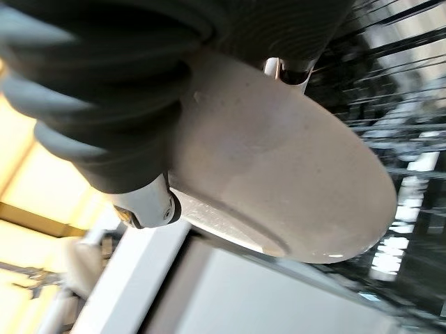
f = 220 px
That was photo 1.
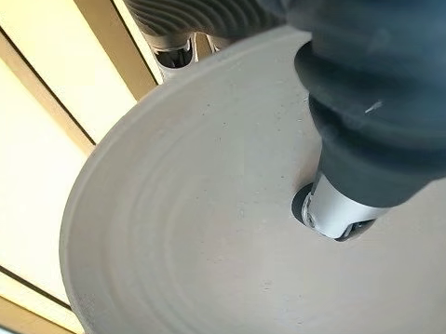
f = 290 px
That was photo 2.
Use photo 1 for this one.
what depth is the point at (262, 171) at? The camera is 0.090 meters from the point at (262, 171).
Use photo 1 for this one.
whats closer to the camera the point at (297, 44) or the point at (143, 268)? The closer one is the point at (297, 44).
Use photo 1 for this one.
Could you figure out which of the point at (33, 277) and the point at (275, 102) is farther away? It's the point at (33, 277).
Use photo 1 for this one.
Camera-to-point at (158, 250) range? Its depth is about 0.277 meters.
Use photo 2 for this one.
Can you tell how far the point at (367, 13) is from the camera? The point at (367, 13) sits about 0.025 meters away.
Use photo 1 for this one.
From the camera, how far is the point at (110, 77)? It's roughly 0.051 meters from the lens.
